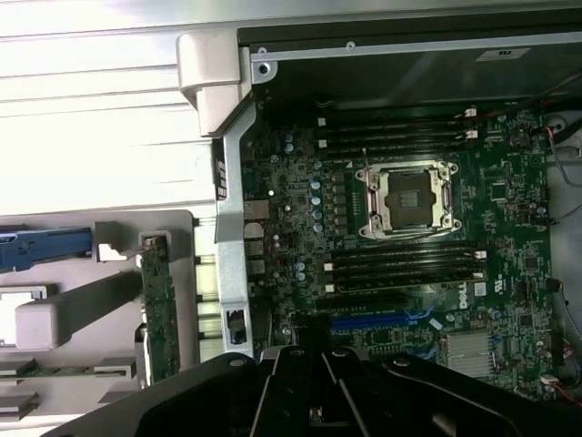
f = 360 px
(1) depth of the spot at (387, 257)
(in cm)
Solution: 35.2 cm.
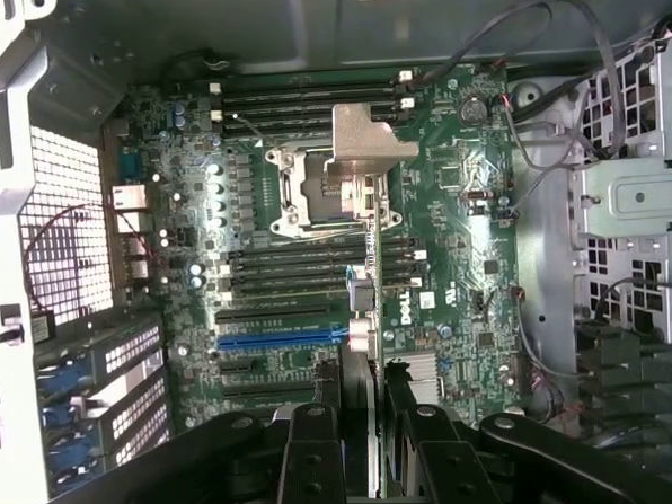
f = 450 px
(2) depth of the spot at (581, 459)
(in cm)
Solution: 8.6 cm.
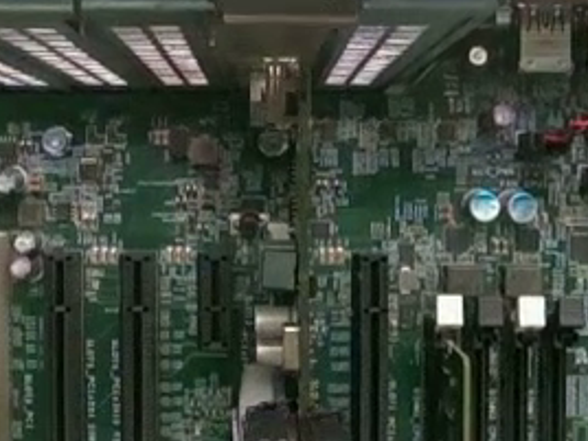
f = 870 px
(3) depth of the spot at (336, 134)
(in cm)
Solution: 23.3 cm.
